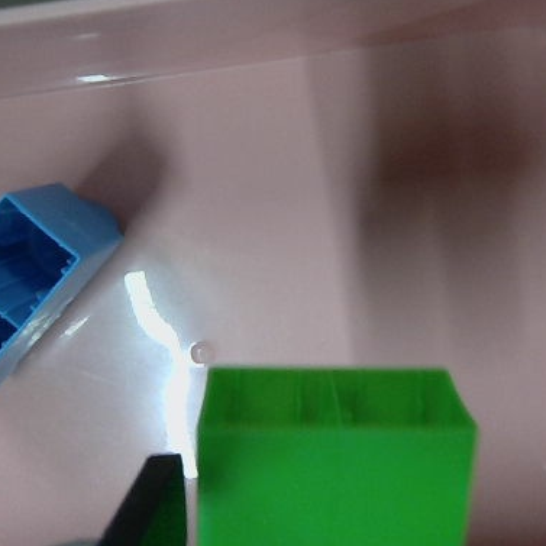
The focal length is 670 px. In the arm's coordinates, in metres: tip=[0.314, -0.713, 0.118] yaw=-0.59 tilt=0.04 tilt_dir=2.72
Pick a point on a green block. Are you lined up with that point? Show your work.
Green block: at (335, 461)
Going straight down, the gripper lands at: (387, 470)
Offset right in the picture ~ -0.012 m
Offset up in the picture ~ 0.009 m
Picture right, in the arm's axes = (cos(yaw), sin(yaw)) = (cos(-0.59), sin(-0.59)) = (0.831, -0.556)
Picture up, in the arm's axes = (-sin(yaw), cos(yaw)) = (0.556, 0.831)
Move = offset right * picture right + offset up * picture up = -0.012 * (0.831, -0.556) + 0.009 * (0.556, 0.831) = (-0.005, 0.014) m
Target = tip + move = (0.314, -0.713) + (-0.005, 0.014) = (0.309, -0.699) m
Distance to move = sqrt((-0.005)**2 + 0.014**2) = 0.015 m
Lined up (within 0.02 m)? 0.015 < 0.02, so yes
